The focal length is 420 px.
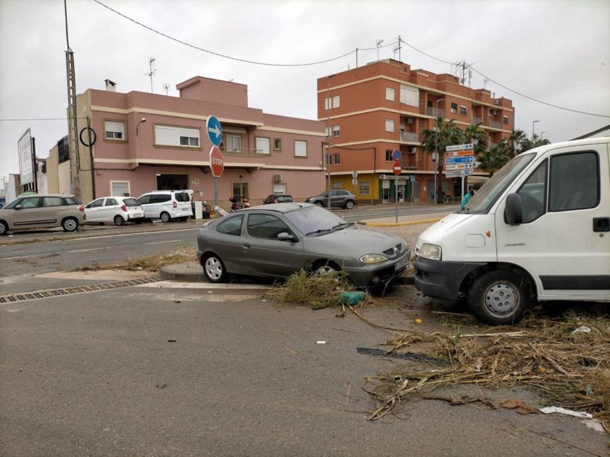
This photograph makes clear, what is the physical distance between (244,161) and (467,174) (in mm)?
21895

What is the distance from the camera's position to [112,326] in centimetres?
553

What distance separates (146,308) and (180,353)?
221 cm

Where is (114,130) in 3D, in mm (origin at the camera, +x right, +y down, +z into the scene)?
(-12516, -6453, 27703)

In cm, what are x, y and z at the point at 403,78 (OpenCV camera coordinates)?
(1138, -1738, 4856)

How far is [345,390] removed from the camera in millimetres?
3578

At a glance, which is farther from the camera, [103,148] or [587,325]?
[103,148]

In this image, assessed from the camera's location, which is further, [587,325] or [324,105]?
[324,105]

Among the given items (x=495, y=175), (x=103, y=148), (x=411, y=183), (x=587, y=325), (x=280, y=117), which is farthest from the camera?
(x=411, y=183)

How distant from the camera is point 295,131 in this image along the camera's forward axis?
37500 millimetres

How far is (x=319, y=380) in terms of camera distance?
377 centimetres

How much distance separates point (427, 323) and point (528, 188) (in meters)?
1.99

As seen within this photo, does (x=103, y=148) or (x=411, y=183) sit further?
(x=411, y=183)

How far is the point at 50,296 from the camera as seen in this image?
743 centimetres

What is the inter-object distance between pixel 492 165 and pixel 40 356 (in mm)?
55639

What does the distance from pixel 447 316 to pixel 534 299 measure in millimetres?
1067

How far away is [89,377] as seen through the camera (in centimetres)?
399

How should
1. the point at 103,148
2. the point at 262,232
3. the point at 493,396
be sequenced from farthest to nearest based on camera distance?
the point at 103,148
the point at 262,232
the point at 493,396

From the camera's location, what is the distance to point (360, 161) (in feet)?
158

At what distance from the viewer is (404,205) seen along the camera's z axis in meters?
44.3

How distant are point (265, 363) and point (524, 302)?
120 inches

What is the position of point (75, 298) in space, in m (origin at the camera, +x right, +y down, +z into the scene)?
(-3.96, 1.20, 7.25)

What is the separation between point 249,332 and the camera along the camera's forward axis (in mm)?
5152
